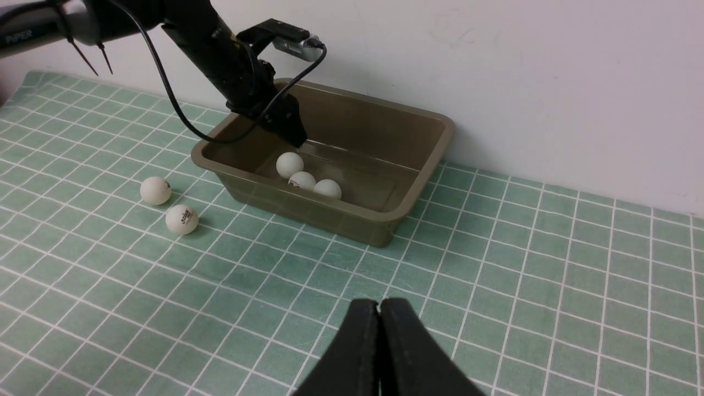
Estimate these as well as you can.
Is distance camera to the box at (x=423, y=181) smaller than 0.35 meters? nope
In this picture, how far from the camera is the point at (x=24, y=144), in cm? ~83.4 centimeters
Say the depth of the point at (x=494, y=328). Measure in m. ~0.561 meters
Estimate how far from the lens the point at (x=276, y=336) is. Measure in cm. ~56.4 centimeters
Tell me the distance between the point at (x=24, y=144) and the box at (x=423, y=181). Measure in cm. ~68.1 centimeters
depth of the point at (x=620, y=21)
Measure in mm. ~546 millimeters
